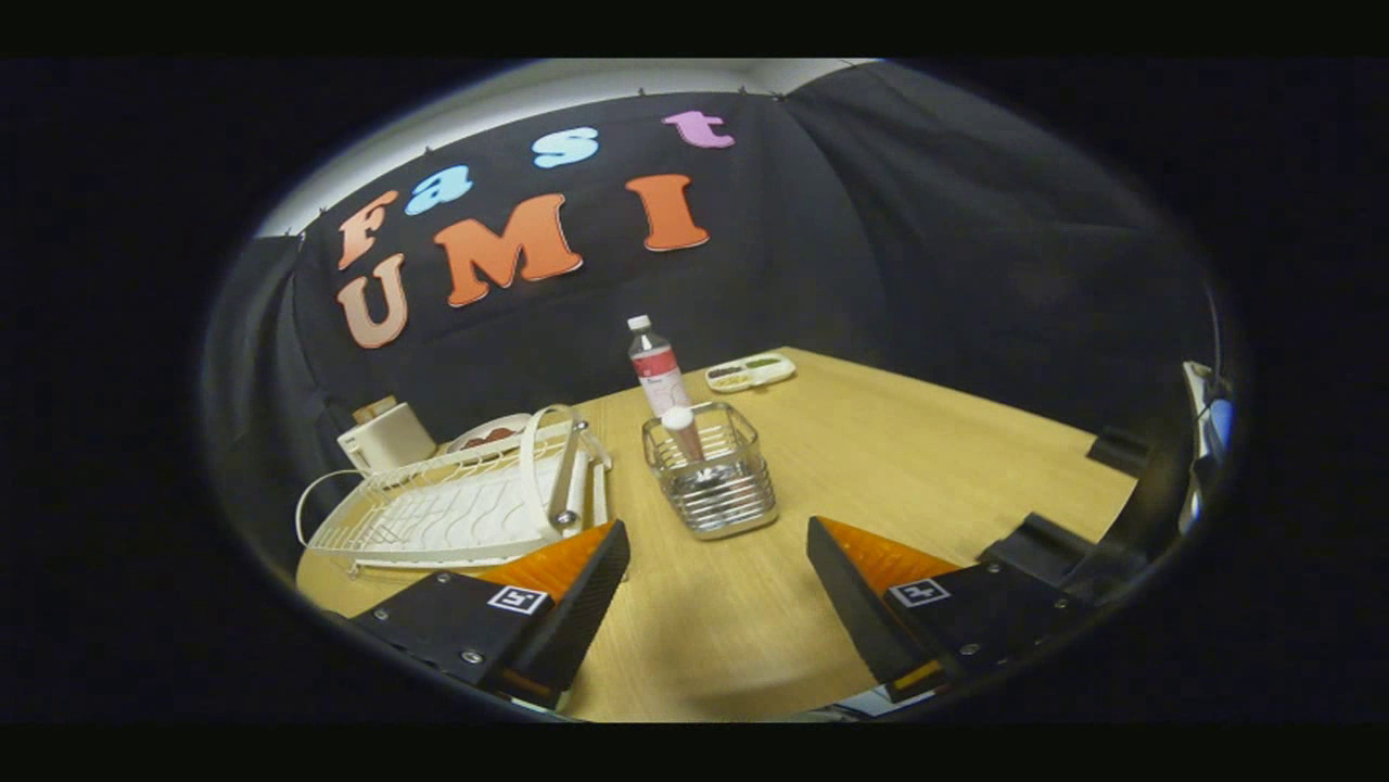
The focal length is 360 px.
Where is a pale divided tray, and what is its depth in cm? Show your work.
Location: (750, 374)
Endpoints: (707, 383), (793, 362)
Span in pixels = √((793 - 707)² + (383 - 362)²) = 89 px
Physical span ≈ 15.6 cm
Distance from the camera = focal length · physical span / span in pixels = 360 · 15.6 / 89 = 63.1 cm
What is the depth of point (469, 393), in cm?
73.5
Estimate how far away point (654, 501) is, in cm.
32.0
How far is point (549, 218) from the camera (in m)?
0.64
